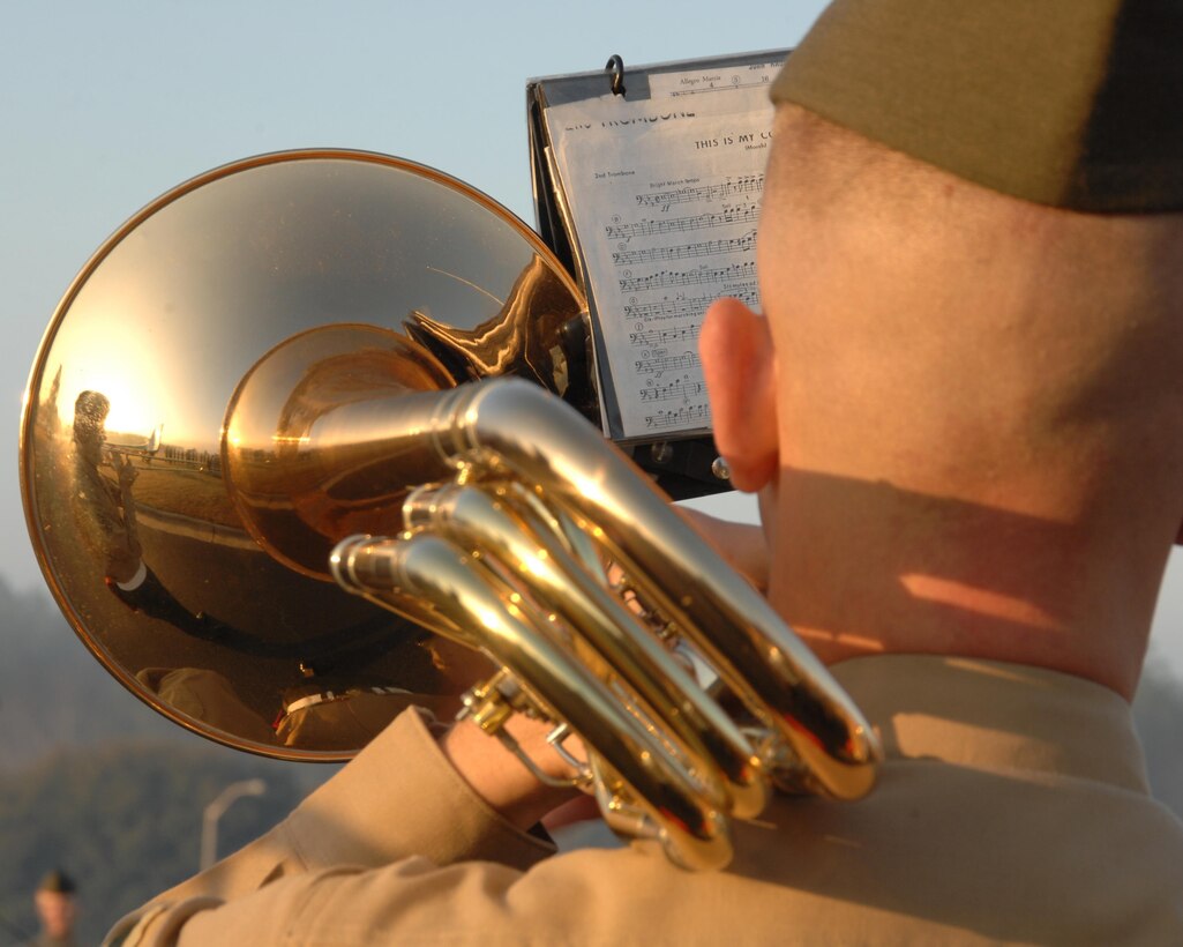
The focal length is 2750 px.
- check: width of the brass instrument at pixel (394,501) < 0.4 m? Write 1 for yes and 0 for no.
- 1
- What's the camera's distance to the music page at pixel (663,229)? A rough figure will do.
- 1.01 m
